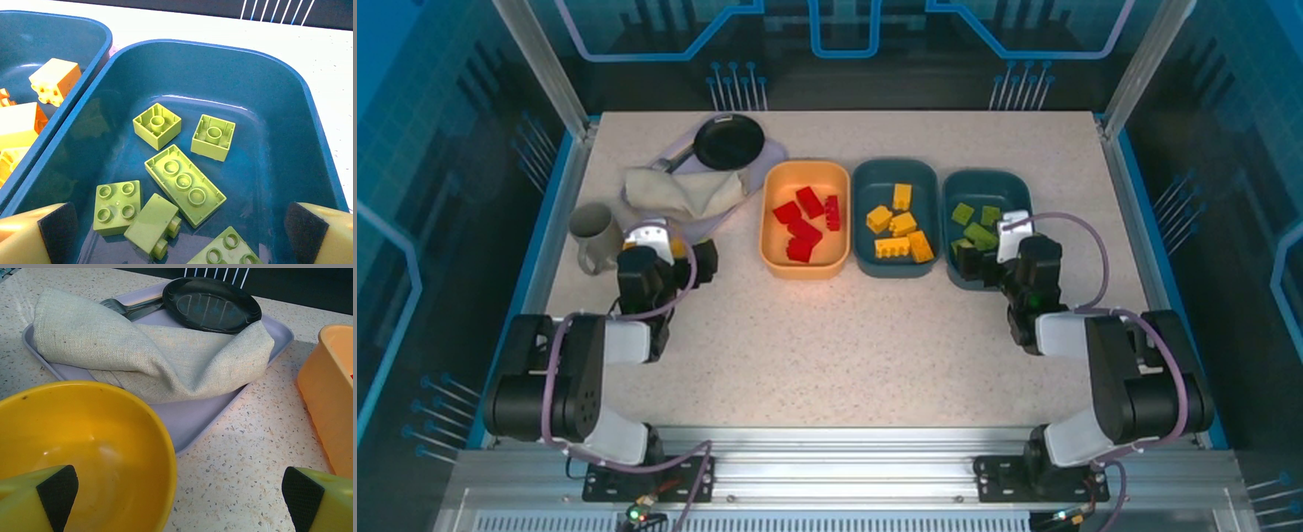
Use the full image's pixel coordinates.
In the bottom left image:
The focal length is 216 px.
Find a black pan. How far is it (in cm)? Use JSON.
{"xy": [212, 303], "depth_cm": 33.6}
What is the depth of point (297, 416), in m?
0.231
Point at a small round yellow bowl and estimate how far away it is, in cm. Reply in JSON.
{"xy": [77, 444], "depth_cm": 16.1}
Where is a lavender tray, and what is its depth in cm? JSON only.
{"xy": [204, 419], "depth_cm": 20.1}
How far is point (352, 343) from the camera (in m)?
0.254
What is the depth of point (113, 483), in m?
0.153
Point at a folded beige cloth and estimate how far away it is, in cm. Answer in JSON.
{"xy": [143, 350], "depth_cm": 18.7}
